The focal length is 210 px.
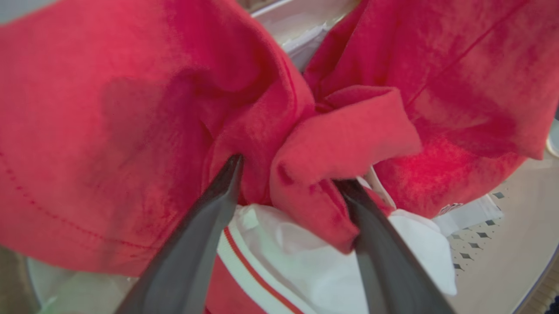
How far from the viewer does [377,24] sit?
0.10 m

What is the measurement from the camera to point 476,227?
0.18m

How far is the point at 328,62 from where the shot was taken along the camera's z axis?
0.13 m

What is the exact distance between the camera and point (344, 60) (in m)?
0.12

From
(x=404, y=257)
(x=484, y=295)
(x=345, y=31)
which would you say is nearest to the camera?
(x=404, y=257)

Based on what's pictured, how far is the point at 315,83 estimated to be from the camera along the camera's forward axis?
13.8 centimetres

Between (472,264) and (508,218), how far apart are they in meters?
0.05

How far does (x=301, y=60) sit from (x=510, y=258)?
0.22 meters

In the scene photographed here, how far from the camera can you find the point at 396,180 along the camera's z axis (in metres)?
0.14

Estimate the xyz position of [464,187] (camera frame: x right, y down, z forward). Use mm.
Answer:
(122, 25, 137)

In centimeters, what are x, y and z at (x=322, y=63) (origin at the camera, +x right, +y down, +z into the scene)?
(2.7, -5.5, 13.5)

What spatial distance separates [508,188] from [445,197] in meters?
0.10

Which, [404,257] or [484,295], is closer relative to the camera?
[404,257]

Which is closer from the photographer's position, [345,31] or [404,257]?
[404,257]

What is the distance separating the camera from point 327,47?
0.13 metres

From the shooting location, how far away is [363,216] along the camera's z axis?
0.07 meters

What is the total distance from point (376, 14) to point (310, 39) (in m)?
0.04

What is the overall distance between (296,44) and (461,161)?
5.13 inches

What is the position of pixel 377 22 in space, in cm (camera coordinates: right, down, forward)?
(4.8, -6.3, 10.3)

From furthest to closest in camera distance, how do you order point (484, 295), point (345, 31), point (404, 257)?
point (484, 295) > point (345, 31) > point (404, 257)

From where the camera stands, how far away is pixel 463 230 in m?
0.19

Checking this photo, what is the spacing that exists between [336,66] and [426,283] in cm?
10.8
